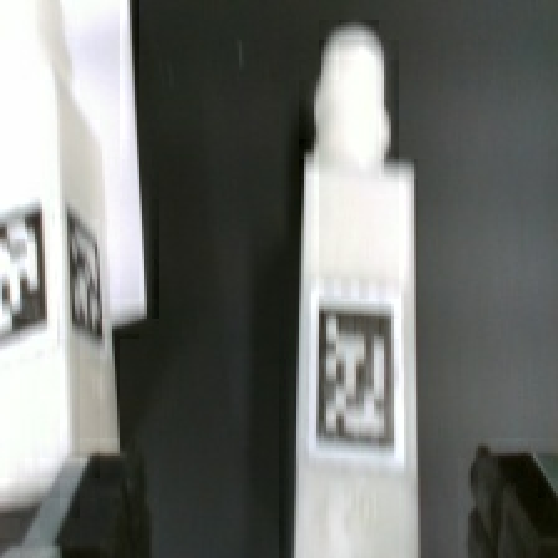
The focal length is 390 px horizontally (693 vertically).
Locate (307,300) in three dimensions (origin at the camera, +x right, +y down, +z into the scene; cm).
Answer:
(0.7, 0.4, 10.5)

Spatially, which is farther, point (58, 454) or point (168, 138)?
point (168, 138)

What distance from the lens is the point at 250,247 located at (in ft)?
0.459

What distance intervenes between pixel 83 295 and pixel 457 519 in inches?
4.83

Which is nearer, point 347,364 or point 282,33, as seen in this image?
point 347,364

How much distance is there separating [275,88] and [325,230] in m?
0.054

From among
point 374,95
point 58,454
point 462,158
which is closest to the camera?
point 58,454

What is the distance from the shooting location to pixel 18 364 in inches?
4.12

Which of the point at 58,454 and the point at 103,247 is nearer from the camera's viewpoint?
the point at 58,454

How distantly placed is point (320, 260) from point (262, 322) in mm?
36

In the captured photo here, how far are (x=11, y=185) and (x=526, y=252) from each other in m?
0.166

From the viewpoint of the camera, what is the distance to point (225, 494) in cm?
12.8

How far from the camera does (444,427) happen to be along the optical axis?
13.0cm

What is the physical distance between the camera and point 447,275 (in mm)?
138

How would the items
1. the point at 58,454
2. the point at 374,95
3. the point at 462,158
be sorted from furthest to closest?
the point at 462,158, the point at 374,95, the point at 58,454

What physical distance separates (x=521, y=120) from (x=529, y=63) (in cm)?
1.4

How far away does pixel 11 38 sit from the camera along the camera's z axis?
0.123m

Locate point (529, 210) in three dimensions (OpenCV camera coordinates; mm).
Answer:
(88, -13, 141)

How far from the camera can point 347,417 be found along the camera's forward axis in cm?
10.1

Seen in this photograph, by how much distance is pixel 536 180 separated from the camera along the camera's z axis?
5.63 inches

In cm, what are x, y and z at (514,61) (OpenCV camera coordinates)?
(8.8, -4.6, 15.0)

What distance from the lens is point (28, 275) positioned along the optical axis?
10.8 centimetres

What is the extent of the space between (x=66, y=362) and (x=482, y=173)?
0.140 meters
